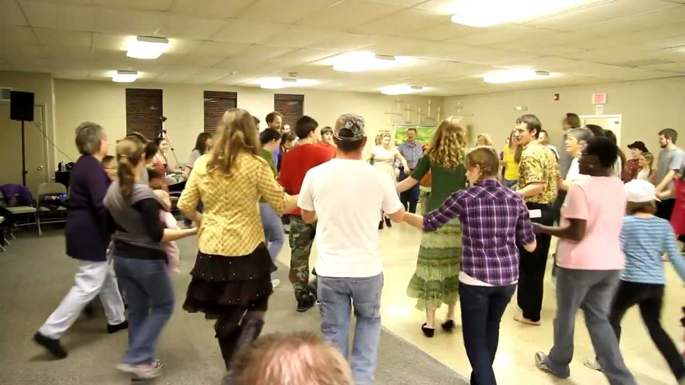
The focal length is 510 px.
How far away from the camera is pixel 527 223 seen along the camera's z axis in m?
2.61

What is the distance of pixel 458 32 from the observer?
205 inches

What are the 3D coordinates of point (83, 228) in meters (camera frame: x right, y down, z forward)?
(-1.65, 0.23, 3.26)

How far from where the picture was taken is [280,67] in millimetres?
8203

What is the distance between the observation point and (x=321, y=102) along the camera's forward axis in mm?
12844

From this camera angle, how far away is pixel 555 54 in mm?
6551

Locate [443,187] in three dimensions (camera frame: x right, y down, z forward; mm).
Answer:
(669, -30, 3383)

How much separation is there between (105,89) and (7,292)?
6.91 meters

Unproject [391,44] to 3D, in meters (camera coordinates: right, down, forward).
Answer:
(0.57, -1.71, 5.94)

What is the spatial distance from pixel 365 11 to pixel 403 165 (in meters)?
4.09

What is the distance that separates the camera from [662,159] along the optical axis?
6879mm

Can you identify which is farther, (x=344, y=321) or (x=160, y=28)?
(x=160, y=28)

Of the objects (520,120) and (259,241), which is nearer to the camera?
(259,241)

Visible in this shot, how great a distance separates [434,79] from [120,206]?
26.4 ft

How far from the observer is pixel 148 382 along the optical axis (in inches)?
118

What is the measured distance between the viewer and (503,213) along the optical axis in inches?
99.3

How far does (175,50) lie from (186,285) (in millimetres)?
3237

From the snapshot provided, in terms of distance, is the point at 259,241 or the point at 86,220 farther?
the point at 86,220

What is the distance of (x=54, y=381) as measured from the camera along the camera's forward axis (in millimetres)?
3016

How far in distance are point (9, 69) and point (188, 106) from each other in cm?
360

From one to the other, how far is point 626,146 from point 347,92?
6.47 m

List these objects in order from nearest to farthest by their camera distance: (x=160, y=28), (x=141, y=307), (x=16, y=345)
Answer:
1. (x=141, y=307)
2. (x=16, y=345)
3. (x=160, y=28)

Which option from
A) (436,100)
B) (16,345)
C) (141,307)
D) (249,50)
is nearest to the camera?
(141,307)
